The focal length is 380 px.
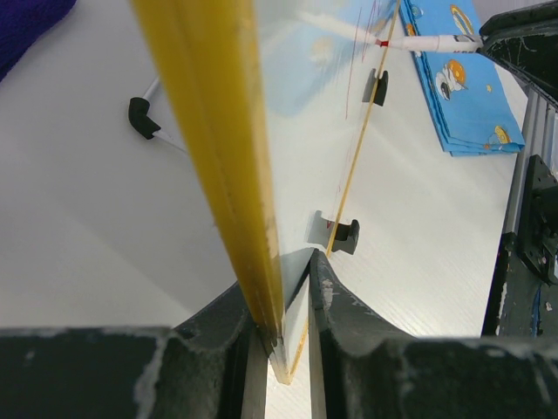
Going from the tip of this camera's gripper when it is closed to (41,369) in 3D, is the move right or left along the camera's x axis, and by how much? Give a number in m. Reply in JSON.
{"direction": "left", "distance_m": 0.023}

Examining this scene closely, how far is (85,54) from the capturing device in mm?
227

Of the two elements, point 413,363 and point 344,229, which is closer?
point 413,363

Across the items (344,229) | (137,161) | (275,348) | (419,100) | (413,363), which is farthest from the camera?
(419,100)

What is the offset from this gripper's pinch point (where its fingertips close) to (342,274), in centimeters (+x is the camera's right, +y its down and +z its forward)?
(4.5, 3.0, 13.3)

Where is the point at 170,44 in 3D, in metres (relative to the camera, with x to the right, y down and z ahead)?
(-0.013, -0.019, 0.045)

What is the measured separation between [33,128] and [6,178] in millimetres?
30

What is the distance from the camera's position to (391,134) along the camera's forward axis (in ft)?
1.209

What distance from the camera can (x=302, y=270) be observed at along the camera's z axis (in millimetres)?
127

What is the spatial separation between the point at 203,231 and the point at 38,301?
0.300ft

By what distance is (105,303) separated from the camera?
194mm

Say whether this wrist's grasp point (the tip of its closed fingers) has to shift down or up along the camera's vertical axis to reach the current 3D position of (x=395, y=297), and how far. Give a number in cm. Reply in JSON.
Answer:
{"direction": "down", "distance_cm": 5.3}

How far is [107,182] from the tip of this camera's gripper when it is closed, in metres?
0.122

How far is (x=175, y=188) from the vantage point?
0.764 ft

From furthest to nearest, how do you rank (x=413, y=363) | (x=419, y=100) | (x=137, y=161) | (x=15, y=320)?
(x=419, y=100), (x=137, y=161), (x=15, y=320), (x=413, y=363)

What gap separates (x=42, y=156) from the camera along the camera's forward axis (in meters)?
0.199

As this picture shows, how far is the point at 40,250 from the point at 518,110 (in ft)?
2.101

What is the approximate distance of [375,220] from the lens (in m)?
0.319

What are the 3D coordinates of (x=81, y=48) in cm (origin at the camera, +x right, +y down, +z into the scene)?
(-11.8, -9.6, 22.7)

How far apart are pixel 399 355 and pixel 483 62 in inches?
23.28

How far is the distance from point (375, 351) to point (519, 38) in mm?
234

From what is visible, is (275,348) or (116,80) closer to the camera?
(275,348)

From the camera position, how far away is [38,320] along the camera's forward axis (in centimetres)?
17.7

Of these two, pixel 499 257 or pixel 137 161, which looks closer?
pixel 137 161

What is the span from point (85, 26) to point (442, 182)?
1.130ft

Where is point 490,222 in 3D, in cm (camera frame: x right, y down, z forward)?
(24.7, 1.5, 42.9)

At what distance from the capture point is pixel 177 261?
221mm
